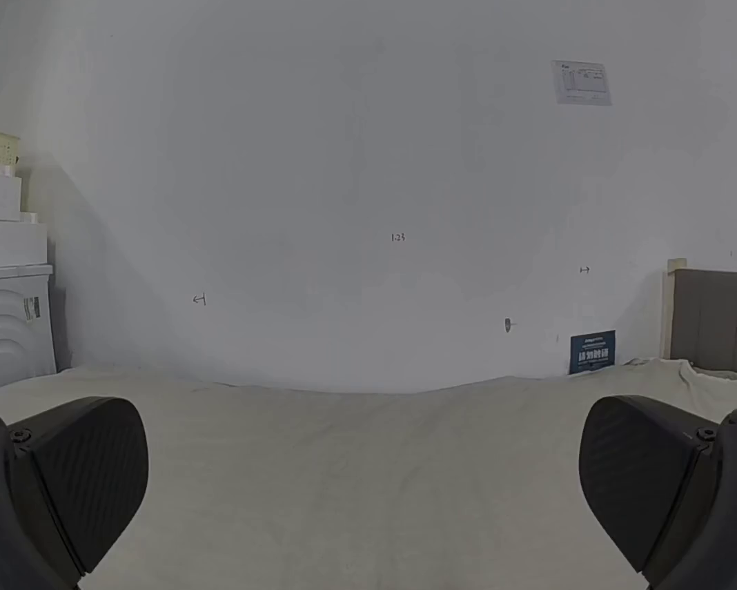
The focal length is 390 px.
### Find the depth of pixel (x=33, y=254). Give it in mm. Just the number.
1065

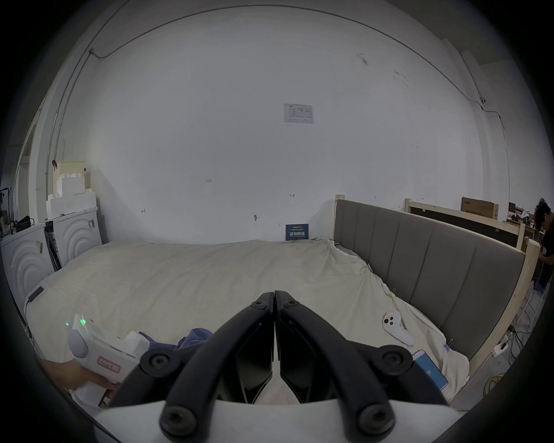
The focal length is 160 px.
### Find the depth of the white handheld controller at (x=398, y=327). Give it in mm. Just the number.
311

